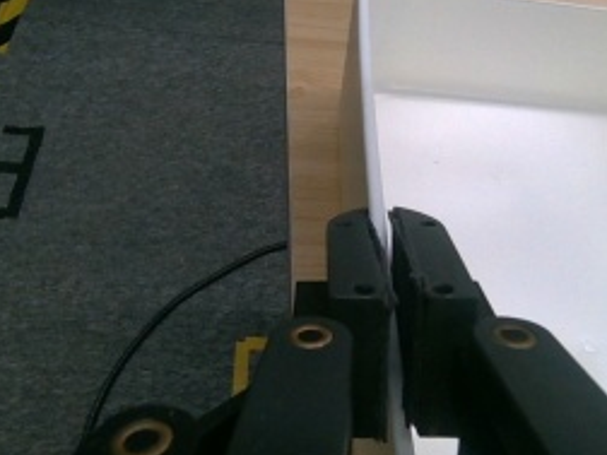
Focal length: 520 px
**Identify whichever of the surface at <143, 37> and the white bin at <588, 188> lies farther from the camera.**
surface at <143, 37>

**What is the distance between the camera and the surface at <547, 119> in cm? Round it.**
25

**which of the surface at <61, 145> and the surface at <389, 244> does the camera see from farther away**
surface at <61, 145>

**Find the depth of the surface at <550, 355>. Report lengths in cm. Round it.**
6

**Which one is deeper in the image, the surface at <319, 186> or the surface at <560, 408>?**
surface at <319, 186>

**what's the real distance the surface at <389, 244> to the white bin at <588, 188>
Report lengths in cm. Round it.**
18

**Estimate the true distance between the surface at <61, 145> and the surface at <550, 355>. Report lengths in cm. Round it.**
103

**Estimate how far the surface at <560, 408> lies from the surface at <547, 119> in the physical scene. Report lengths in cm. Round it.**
23

